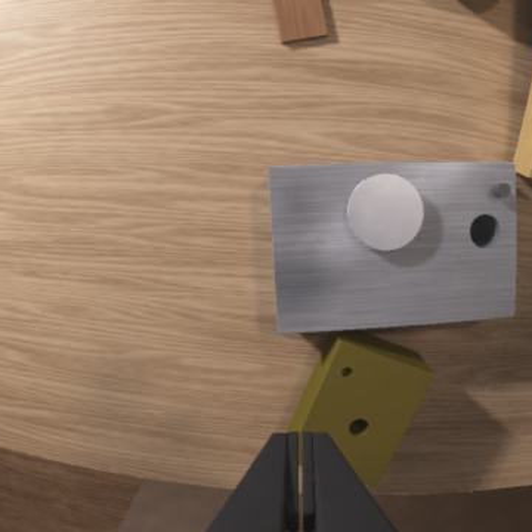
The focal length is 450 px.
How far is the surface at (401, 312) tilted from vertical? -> 90 deg
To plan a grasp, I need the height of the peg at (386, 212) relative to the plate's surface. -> 0.7 cm
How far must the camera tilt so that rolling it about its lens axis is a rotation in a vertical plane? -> 81 deg
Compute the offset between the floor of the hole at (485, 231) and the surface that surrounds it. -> 2.8 cm
